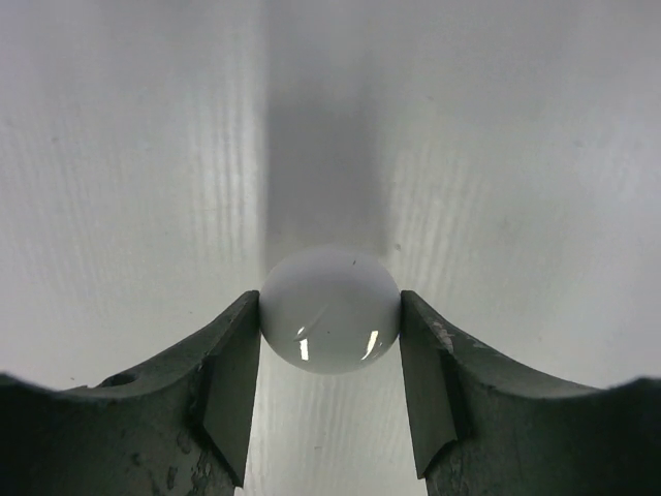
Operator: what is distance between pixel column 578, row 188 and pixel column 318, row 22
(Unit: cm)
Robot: 11.4cm
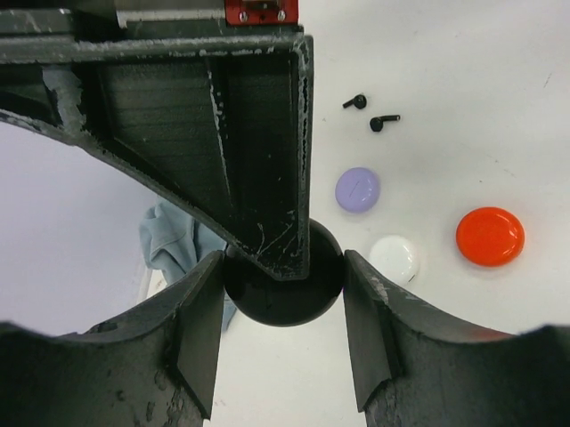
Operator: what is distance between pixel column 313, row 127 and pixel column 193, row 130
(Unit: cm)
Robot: 37.1cm
